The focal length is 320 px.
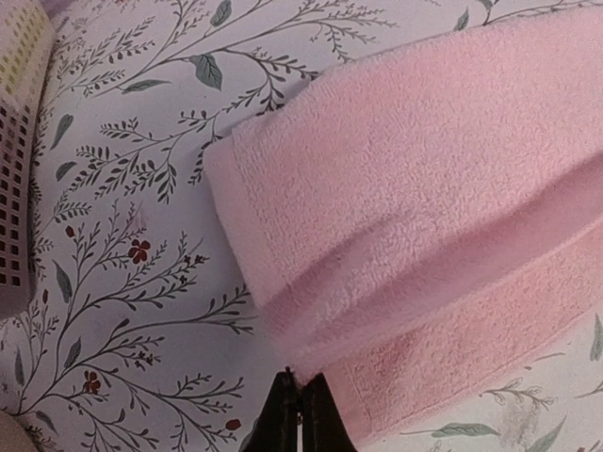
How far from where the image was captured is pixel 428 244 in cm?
12.6

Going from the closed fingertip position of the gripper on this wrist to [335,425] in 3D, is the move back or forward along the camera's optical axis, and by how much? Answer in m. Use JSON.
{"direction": "back", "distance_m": 0.030}

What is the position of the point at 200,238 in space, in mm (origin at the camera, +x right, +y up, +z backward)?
(-49, -8, -155)

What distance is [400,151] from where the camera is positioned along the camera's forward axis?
0.14m

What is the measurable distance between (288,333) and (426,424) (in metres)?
0.08

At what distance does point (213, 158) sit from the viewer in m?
0.16

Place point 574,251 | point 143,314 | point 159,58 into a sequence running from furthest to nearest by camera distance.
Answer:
point 159,58, point 143,314, point 574,251

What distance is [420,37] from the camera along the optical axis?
15.7 cm

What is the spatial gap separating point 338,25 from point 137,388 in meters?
0.24

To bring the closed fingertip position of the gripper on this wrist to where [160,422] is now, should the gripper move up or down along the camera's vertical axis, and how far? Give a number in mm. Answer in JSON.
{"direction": "down", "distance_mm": 56}

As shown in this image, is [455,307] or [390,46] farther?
[390,46]

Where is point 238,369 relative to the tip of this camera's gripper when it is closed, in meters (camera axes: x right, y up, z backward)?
(-0.028, -0.018, -0.045)

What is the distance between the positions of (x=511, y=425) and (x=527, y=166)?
0.412 feet

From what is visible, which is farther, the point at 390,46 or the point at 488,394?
the point at 390,46

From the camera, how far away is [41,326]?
6.48 inches

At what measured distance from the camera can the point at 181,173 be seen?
0.16 m

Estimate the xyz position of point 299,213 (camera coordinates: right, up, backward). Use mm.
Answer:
(0, 4, -141)

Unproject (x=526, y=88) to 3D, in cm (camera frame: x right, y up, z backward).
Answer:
(12.3, 7.2, -13.4)

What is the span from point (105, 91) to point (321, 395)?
9.20 inches

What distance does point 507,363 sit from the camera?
114 millimetres

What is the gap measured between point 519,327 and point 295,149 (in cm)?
13.3

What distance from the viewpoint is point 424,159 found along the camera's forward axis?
0.444 feet

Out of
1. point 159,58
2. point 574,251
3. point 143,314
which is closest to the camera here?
point 574,251

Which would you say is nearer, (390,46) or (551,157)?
(551,157)

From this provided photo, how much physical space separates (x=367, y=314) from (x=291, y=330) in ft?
0.11

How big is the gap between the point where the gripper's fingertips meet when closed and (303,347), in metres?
0.03

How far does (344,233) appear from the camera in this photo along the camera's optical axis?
0.14 m
